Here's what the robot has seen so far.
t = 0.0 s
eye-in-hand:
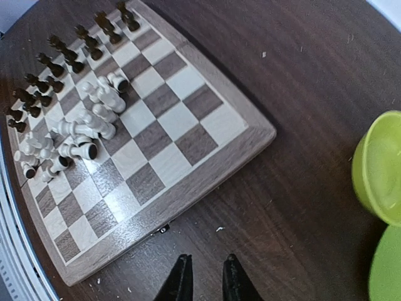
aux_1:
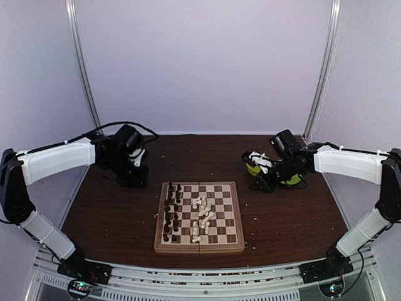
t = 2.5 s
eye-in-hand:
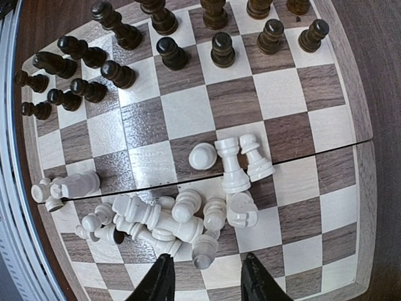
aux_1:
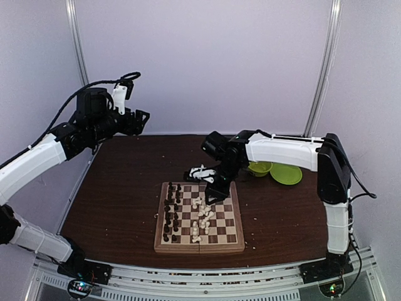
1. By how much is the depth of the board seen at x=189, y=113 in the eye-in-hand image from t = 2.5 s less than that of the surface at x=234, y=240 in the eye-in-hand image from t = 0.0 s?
2.4 inches.
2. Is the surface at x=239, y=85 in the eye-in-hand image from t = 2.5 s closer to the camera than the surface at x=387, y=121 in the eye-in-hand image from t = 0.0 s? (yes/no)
Yes.
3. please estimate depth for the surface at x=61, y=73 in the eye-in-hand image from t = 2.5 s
About 5.2 inches.
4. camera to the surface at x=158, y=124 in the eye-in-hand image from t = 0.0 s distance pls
About 8.0 inches.
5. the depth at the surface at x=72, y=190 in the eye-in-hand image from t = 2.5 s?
About 4.4 inches.
